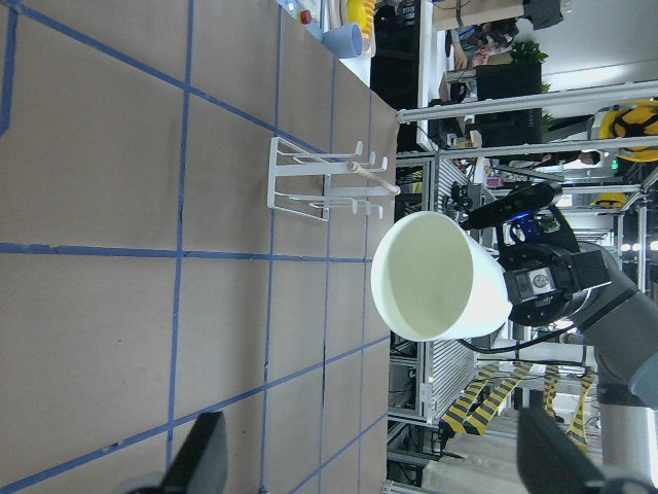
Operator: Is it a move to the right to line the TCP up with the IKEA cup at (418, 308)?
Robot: Yes
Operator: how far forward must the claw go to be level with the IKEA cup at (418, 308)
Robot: Roughly 212 millimeters.
